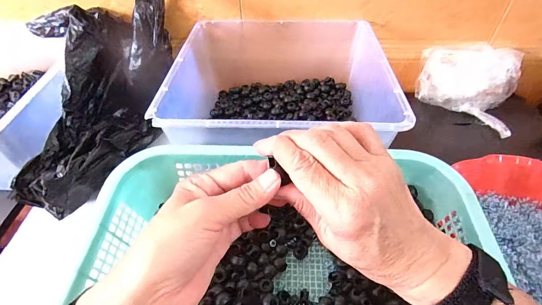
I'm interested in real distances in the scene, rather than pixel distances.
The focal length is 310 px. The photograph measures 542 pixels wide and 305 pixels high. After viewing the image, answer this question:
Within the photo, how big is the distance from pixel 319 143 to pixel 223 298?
0.21 m

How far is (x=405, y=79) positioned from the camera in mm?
601

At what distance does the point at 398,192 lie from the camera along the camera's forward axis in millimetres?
201

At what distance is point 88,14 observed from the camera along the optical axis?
0.50m

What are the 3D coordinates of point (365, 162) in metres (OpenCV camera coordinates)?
(0.062, 0.007, 0.200)

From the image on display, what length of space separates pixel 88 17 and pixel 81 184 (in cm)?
28.2

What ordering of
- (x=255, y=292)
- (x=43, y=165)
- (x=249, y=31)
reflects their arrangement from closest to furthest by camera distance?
(x=255, y=292)
(x=43, y=165)
(x=249, y=31)

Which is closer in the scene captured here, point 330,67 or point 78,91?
point 78,91

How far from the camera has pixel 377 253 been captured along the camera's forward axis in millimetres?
191

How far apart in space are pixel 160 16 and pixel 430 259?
45.3 centimetres

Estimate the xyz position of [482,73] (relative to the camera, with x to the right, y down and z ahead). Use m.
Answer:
(0.368, -0.137, 0.531)

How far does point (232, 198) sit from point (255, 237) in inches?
6.77

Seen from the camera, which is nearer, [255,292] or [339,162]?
[339,162]

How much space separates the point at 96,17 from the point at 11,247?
369mm

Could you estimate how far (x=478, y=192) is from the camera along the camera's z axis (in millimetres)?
411

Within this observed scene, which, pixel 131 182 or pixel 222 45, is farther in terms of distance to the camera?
pixel 222 45

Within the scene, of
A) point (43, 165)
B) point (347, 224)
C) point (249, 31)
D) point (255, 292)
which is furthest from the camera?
point (249, 31)

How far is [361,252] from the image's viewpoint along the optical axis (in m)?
0.19

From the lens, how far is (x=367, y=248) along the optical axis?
0.19m

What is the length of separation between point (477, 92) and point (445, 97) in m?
0.05

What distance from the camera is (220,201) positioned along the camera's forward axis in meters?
0.20

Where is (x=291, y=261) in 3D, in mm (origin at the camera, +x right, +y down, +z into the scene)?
(25, 130, 365)

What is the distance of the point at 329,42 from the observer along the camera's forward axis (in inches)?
22.23
